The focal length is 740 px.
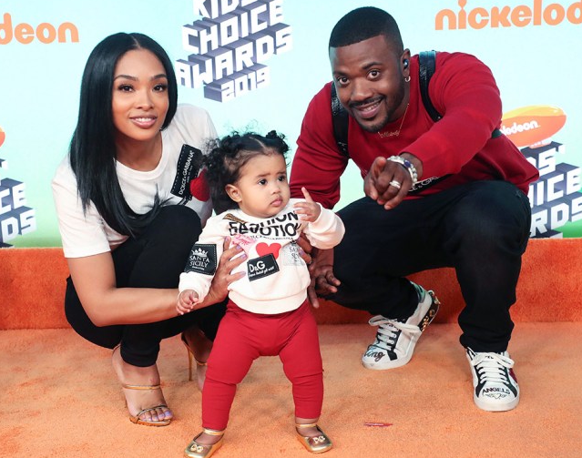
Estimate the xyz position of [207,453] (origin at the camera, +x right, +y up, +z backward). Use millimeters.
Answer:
(-196, -525, -1734)

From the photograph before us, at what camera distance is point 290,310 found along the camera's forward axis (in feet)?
5.79

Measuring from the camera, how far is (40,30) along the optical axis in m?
2.89

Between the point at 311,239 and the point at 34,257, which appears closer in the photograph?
the point at 311,239

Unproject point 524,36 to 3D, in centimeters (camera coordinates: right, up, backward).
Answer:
(87, 71, -276)

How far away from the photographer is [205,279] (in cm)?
176

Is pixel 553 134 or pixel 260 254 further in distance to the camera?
pixel 553 134

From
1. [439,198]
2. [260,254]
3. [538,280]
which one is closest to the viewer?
[260,254]

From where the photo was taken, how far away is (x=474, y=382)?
2034 millimetres

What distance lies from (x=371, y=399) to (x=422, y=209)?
568mm

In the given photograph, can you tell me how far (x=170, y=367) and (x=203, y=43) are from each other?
49.1 inches

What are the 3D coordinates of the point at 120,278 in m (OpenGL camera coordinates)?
(-0.46, -0.13, -1.99)

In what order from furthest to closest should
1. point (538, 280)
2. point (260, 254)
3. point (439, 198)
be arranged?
point (538, 280), point (439, 198), point (260, 254)

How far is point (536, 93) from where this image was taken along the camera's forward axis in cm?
280

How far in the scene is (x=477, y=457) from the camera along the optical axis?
66.4 inches

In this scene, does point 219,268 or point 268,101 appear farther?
point 268,101

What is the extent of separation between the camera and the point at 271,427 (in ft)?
6.24

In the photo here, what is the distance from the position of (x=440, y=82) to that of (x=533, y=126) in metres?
0.97

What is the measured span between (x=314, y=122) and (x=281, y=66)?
2.37 ft

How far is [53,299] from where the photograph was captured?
2.78 metres

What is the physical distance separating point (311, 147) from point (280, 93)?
70 centimetres

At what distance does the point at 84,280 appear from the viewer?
6.10ft

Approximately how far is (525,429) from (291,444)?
0.57 metres
